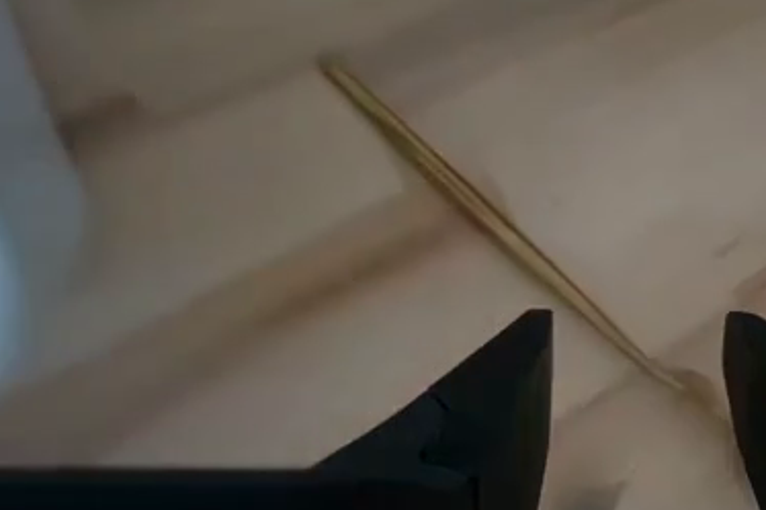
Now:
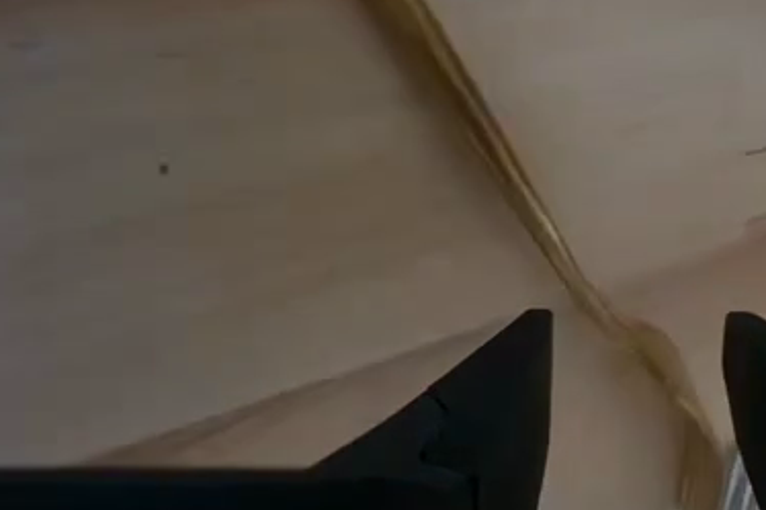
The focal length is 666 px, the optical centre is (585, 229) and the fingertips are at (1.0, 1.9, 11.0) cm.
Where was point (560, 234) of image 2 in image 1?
[619, 331]
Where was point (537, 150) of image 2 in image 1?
[596, 288]
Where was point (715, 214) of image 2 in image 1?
[711, 289]
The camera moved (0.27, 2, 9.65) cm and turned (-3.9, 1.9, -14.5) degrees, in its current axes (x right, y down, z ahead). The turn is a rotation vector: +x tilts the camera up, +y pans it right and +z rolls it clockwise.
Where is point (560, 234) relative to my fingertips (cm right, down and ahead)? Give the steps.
In image 1: (619, 331)
Lens distortion: small
With the camera's turn undone = (619, 331) rotated by (3.9, -1.9, 14.5) degrees = (576, 288)
Shift in y = 288 - 234 = 54 px
Pixels from centre = 288 - 229 = 59 px
Depth = (focal length × move down - pixels from centre × move ahead) / shift = (666 × 2 - 59 × 9.65) / 54 = (1332 - 569.35) / 54 = 762.65 / 54 = 14.1 cm
Right of the camera = (x - centre x) × depth / focal length = (560 - 585) × 14.1 / 666 = -0.5 cm
Down from the camera = (y - centre y) × depth / focal length = (234 - 229) × 14.1 / 666 = 0.1 cm
From the fingertips = (right, down, depth) - fingertips = (-0.5, 0.1, 14.1) - (1.0, 1.9, 11.0) = (-1.5, -1.8, 3.1) cm
Would closing now pinch that exact spot? no
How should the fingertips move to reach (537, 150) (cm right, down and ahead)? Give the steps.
In image 1: (596, 288)
Lens distortion: small
With the camera's turn undone = (596, 288) rotated by (3.9, -1.9, 14.5) degrees = (565, 241)
Shift in y = 241 - 150 = 91 px
Pixels from centre = 241 - 229 = 12 px
Depth = (focal length × move down - pixels from centre × move ahead) / shift = (666 × 2 - 12 × 9.65) / 91 = (1332 - 115.8) / 91 = 1216.2 / 91 = 13.4 cm
Right of the camera = (x - centre x) × depth / focal length = (537 - 585) × 13.4 / 666 = -1.0 cm
Down from the camera = (y - centre y) × depth / focal length = (150 - 229) × 13.4 / 666 = -1.6 cm
From the fingertips = (right, down, depth) - fingertips = (-1.0, -1.6, 13.4) - (1.0, 1.9, 11.0) = (-2.0, -3.5, 2.4) cm
Would closing now pinch that exact spot? no
